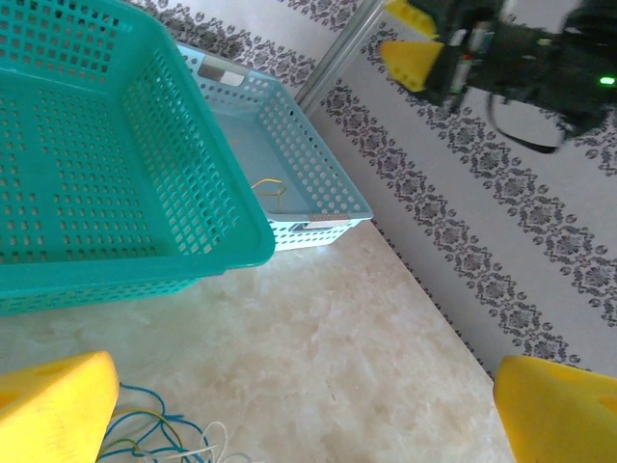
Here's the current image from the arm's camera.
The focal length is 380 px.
what depth is the surface at <173, 15> at
Use cm. Digits only.
52.6
From the camera's point of view, is the surface at <482, 150> or the surface at <273, 365> farther away?
surface at <482, 150>
What's the camera depth reading for the surface at <410, 329>, in cm? Digits only.
55.0
